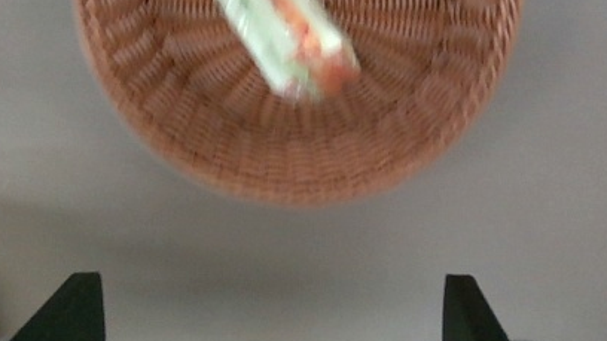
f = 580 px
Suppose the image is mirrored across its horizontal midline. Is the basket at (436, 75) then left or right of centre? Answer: Right.
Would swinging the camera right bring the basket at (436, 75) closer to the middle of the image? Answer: Yes.
